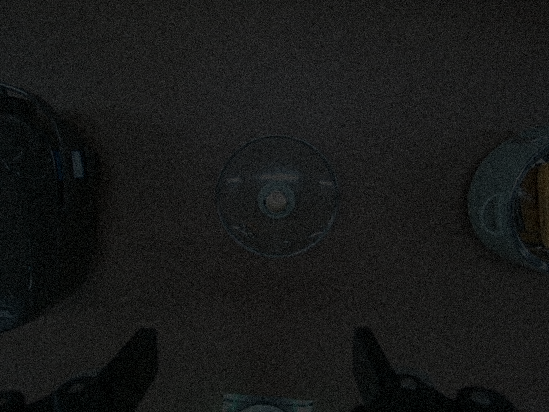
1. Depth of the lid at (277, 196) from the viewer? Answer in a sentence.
The camera is 24.1 inches from the lid at (277, 196).
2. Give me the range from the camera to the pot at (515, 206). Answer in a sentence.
I'd estimate 21.1 inches.
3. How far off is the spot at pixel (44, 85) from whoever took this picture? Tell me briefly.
Estimated at 24.5 inches.
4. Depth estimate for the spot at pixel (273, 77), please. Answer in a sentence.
Its depth is about 24.3 inches.
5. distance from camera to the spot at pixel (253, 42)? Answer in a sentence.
It's about 23.9 inches away.
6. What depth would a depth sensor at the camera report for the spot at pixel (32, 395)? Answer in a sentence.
It's 28.4 inches away.
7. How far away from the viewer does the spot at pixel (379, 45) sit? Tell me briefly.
23.8 inches or so.
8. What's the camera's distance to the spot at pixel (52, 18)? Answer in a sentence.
The depth is 23.8 inches.
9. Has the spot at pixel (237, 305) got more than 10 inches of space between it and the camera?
yes
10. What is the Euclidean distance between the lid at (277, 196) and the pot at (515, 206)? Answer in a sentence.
They're about 15.5 inches apart.
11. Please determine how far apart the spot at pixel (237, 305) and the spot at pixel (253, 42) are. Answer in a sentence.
I get 20.1 inches.
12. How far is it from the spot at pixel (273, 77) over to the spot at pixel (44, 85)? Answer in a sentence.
The distance is about 17.1 inches.
